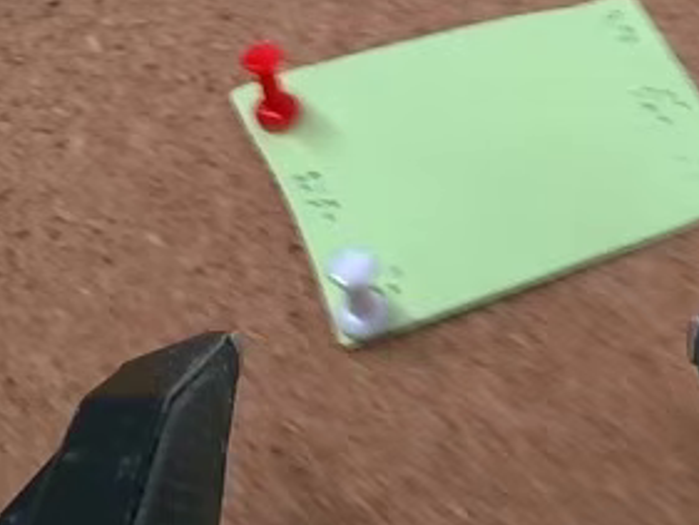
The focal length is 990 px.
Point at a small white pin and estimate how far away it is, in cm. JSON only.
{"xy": [364, 314], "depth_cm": 14.0}
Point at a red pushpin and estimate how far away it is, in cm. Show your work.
Position in the image: (279, 105)
Opposite edges: (255, 45), (283, 127)
Apparent size = √((283 - 255)² + (127 - 45)²) = 87 px
Real size ≈ 1.4 cm
Depth = focal length × real size / apparent size = 990 × 1.4 / 87 = 15.9 cm
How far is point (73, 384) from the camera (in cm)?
13.6
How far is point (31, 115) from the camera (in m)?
0.164
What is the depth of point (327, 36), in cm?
17.4
